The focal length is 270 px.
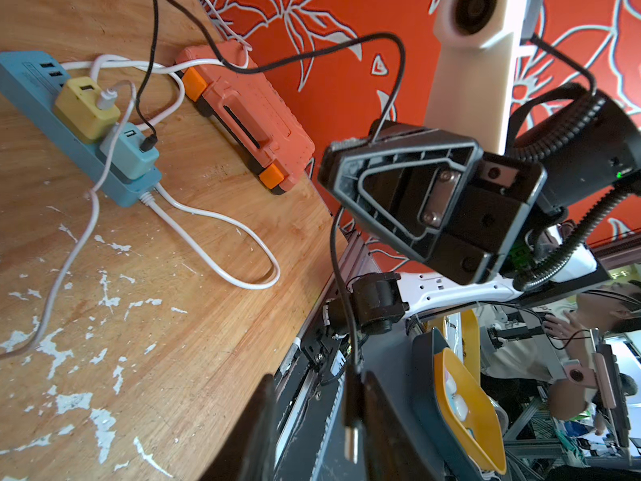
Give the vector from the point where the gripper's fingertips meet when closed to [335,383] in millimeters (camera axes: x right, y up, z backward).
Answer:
(26, -180, -370)

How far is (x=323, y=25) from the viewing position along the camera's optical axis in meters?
0.609

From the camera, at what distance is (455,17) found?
141mm

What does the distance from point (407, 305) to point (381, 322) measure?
5.3 centimetres

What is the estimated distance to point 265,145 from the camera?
49.1cm

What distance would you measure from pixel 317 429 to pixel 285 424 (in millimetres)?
63

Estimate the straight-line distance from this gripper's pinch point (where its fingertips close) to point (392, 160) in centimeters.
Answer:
9.5

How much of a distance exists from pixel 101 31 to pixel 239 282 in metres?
0.386

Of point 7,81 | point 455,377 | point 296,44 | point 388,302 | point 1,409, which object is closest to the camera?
point 1,409

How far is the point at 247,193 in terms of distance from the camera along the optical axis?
47.8cm

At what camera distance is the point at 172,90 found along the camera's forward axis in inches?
16.99

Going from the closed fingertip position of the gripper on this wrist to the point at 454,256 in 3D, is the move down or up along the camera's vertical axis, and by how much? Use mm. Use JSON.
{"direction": "up", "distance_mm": 39}

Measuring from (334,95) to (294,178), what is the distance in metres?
0.279

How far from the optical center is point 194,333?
12.38 inches

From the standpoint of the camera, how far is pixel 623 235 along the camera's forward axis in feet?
1.894

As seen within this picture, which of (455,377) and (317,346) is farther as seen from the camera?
(455,377)

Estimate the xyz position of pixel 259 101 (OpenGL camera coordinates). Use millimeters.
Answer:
(-120, 255, -519)

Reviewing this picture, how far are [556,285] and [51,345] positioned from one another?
623 mm

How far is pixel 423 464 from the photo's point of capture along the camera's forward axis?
0.208 feet

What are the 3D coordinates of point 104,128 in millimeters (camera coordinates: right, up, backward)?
(-213, 104, -260)

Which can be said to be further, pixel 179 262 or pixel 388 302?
pixel 388 302

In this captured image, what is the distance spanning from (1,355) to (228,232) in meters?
0.251

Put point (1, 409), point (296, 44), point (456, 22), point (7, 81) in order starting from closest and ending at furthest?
point (456, 22) < point (1, 409) < point (7, 81) < point (296, 44)

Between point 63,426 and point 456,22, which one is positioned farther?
point 63,426

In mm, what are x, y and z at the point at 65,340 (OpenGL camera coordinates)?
(-217, -79, -229)

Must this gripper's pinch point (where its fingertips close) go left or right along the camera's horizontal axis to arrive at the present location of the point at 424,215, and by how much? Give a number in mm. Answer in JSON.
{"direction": "right", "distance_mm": 59}

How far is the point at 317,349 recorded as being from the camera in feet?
1.517
